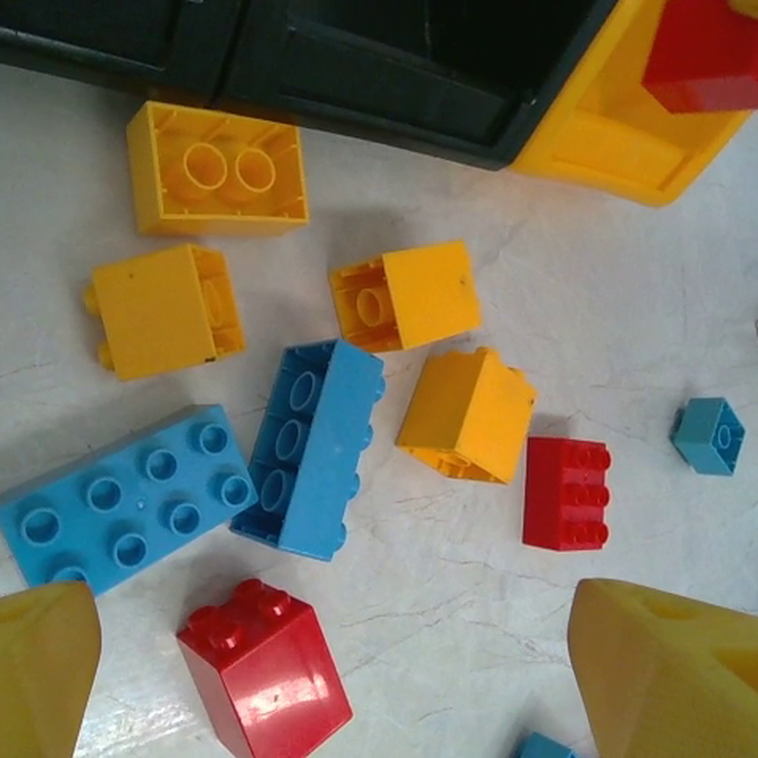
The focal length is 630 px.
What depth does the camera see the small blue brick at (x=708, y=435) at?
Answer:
That's 33.2 centimetres.
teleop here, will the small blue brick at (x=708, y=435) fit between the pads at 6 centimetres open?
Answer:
yes
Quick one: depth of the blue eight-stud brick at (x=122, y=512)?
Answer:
16.1 centimetres from the camera.
